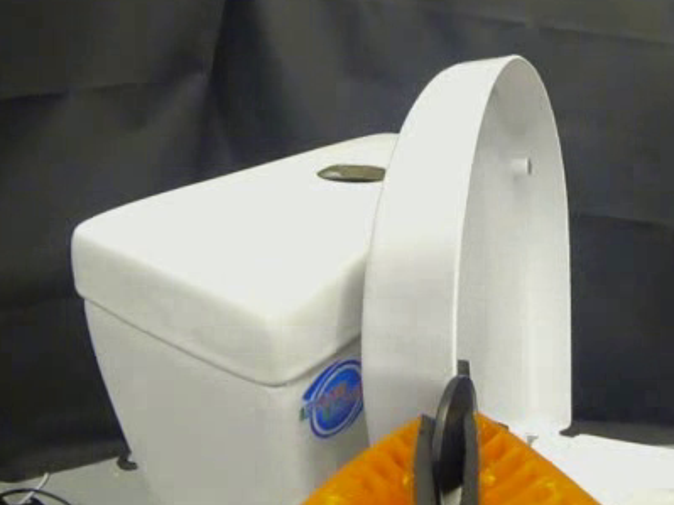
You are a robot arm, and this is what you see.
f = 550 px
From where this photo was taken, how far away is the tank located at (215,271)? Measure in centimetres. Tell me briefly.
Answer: The range from the camera to the tank located at (215,271) is 22cm.
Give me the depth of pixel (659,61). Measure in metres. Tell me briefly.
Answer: Measured from the camera, pixel (659,61) is 0.81m away.
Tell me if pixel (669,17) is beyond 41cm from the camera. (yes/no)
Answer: yes
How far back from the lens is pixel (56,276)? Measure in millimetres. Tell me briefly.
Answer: The range from the camera to pixel (56,276) is 855mm.
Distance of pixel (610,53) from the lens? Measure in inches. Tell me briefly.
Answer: Seen from the camera, pixel (610,53) lies at a depth of 33in.
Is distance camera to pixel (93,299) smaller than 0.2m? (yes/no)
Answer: no
